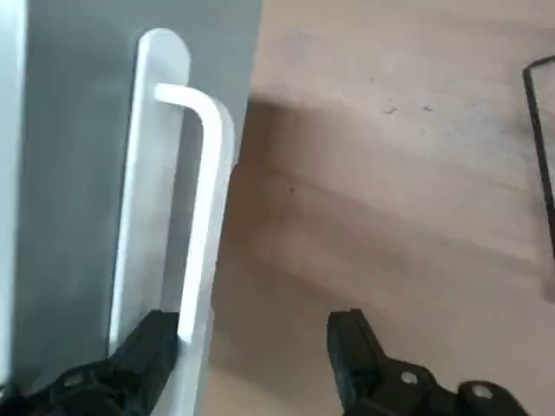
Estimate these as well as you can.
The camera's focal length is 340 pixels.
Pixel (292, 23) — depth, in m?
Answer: 0.355
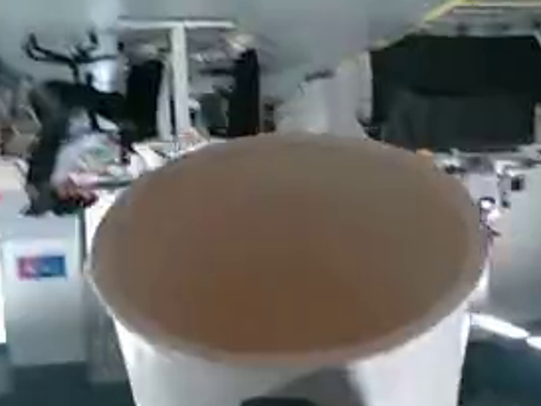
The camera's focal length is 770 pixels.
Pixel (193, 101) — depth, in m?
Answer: 5.396
